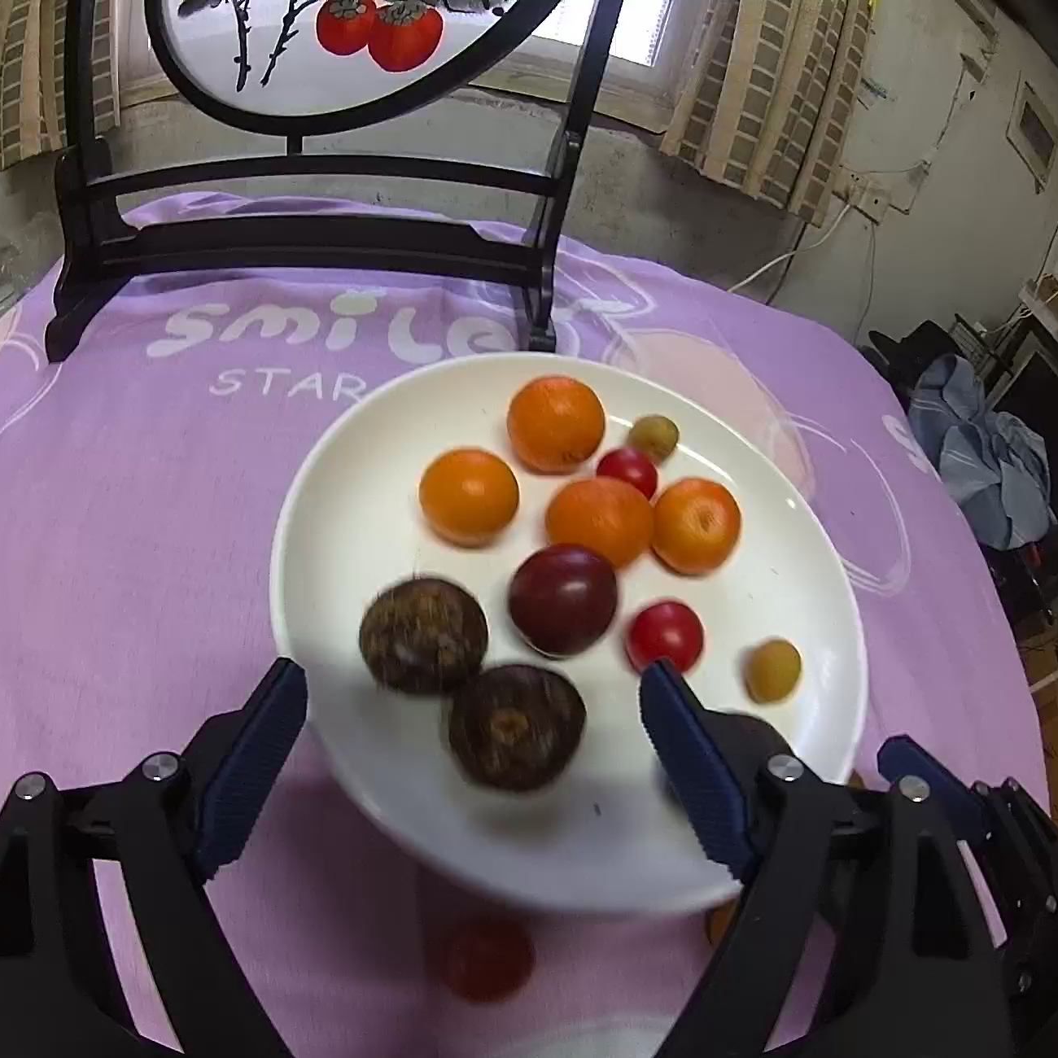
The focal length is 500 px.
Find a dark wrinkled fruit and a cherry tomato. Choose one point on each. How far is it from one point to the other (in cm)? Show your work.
Dark wrinkled fruit: at (422, 637), depth ≈ 15.4 cm
Cherry tomato: at (666, 630), depth ≈ 16.8 cm
Offset in the image plane ≈ 8.5 cm
Depth offset = 16.8 − 15.4 = 1.4 cm
Distance = √(offset in the image plane² + depth offset²) = √(8.5² + 1.4²) = 8.6 cm
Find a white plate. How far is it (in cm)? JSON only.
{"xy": [599, 839], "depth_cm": 14.0}
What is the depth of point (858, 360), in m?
0.416
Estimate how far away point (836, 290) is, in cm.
83.1
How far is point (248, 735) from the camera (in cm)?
8.2
